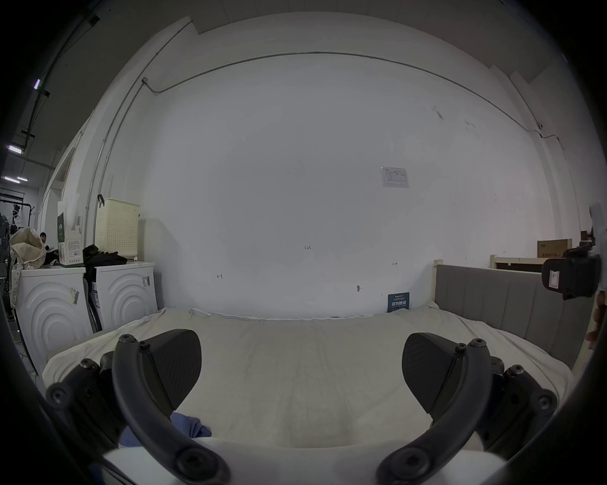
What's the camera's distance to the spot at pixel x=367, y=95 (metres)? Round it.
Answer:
1.22 metres
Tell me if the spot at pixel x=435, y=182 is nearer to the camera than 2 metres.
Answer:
yep
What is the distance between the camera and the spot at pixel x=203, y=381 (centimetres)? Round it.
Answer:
41 centimetres
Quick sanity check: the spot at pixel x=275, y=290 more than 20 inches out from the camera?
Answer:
yep
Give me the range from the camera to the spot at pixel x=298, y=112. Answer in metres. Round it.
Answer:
1.24 metres
